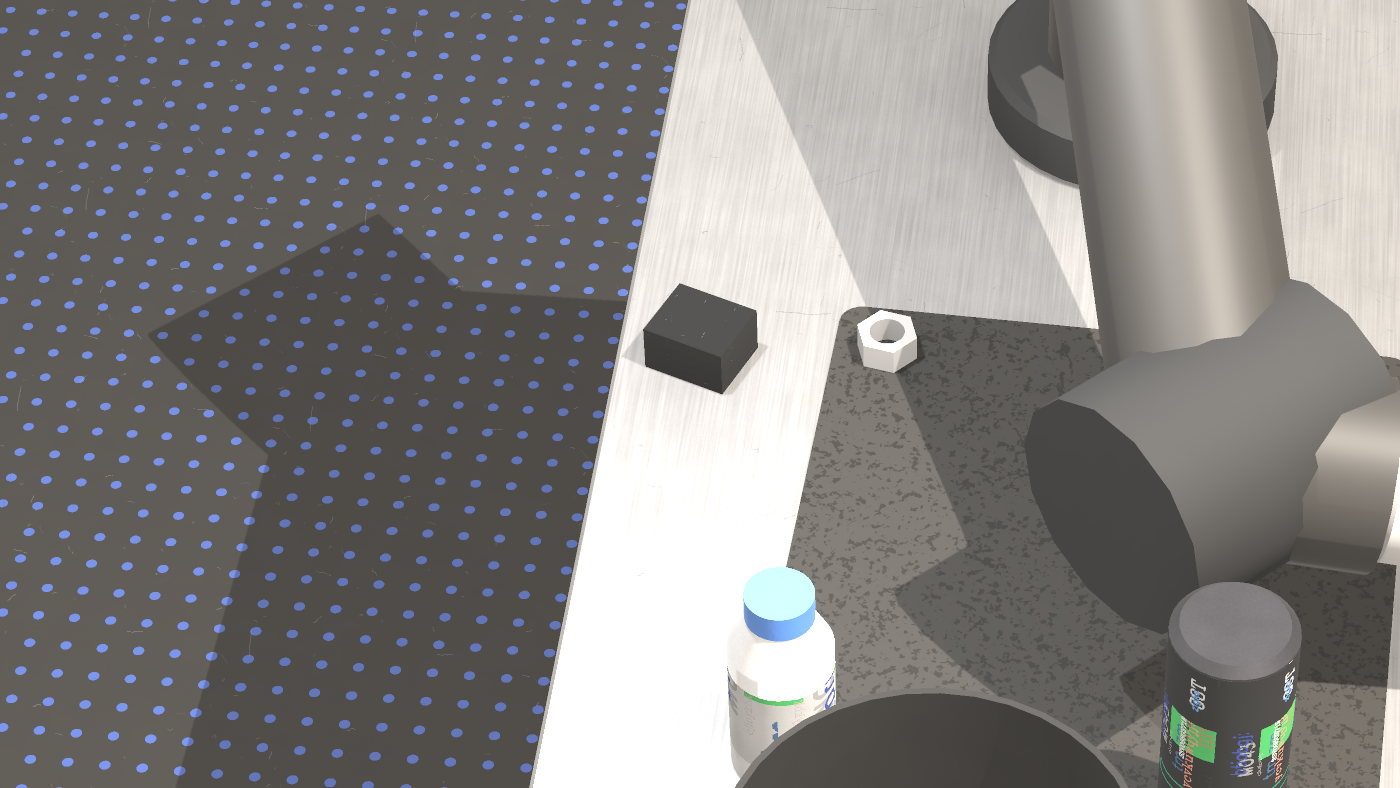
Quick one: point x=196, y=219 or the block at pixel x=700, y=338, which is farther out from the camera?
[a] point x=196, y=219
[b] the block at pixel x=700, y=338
[a]
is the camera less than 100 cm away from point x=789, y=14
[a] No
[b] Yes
[a]
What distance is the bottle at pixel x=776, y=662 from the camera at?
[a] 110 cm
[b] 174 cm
[b]
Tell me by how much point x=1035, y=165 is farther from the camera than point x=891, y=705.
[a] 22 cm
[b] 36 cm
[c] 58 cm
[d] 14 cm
[b]
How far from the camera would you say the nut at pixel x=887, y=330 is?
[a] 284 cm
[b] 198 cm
[b]
